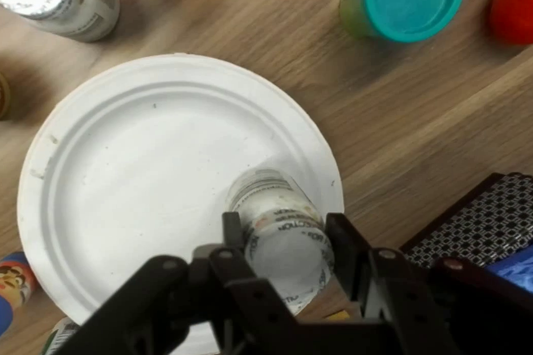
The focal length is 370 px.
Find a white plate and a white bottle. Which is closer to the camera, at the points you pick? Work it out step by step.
White plate: pixel (177, 120), depth ~ 25.1 cm
White bottle: pixel (80, 19), depth ~ 18.0 cm
Compare the depths: 18.0 < 25.1
Closer to the camera: white bottle
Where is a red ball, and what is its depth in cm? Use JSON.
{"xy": [514, 18], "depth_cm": 21.8}
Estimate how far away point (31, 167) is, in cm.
23.5
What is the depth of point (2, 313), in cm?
22.1
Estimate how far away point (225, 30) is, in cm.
23.8
